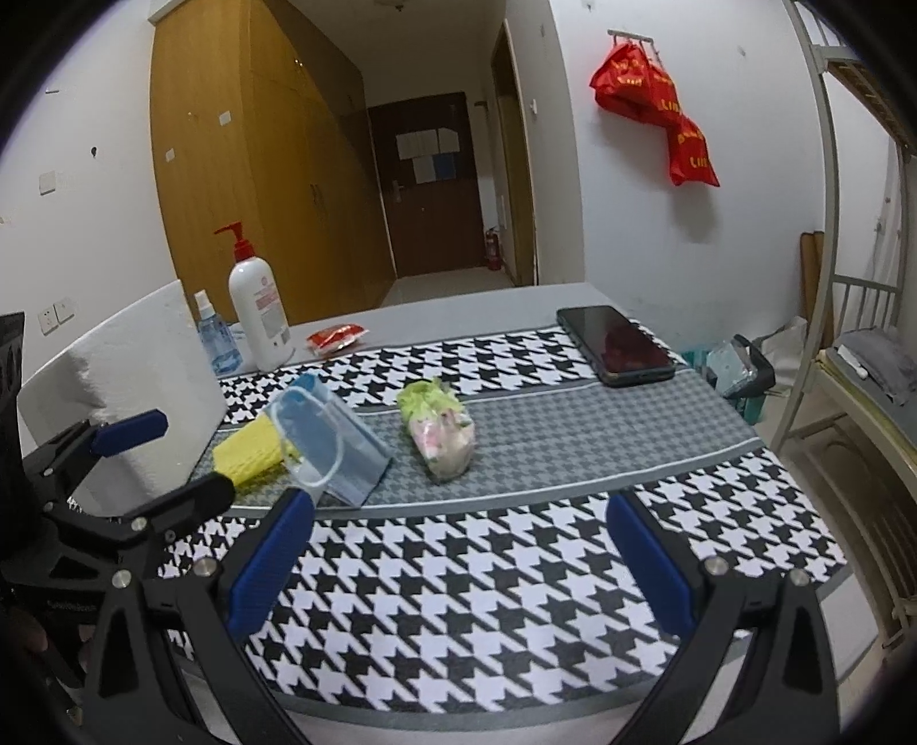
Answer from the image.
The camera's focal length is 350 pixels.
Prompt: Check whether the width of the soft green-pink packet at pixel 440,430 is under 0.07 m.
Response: Yes.

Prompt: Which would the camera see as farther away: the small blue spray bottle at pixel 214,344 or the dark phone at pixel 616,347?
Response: The small blue spray bottle.

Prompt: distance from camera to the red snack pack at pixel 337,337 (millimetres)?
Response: 410 mm.

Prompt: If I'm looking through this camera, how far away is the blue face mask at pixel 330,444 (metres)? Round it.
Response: 0.18 m.

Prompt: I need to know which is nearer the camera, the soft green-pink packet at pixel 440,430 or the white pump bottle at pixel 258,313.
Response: The soft green-pink packet.

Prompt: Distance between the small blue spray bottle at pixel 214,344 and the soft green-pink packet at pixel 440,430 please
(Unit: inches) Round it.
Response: 16 in.

